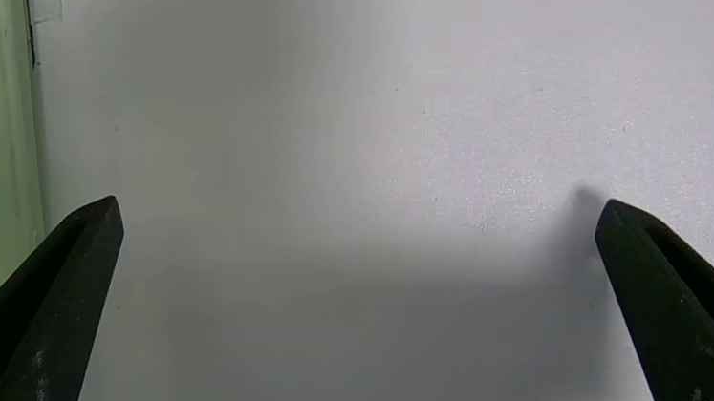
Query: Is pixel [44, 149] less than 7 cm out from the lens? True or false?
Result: false
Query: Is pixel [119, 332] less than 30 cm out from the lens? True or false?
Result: true
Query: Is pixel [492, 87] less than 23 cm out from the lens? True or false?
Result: true
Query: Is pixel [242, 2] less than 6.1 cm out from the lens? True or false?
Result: false
